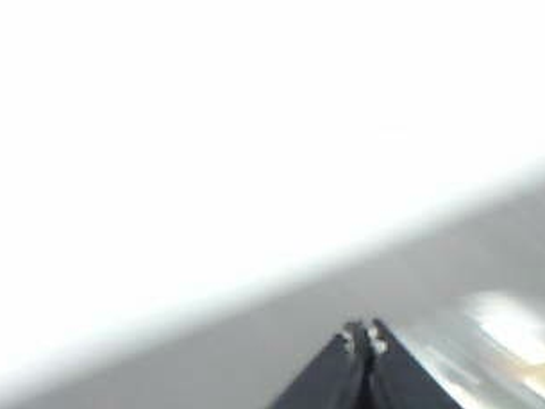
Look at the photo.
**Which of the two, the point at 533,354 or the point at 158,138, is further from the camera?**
the point at 158,138

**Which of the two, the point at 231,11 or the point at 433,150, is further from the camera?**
the point at 433,150

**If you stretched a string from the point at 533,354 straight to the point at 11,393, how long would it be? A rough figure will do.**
57 centimeters

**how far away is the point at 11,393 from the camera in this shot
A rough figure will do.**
83 centimeters

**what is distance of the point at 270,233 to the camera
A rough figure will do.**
90 centimeters

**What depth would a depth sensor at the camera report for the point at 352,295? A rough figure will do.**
84 centimeters

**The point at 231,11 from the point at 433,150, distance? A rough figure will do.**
31 centimeters

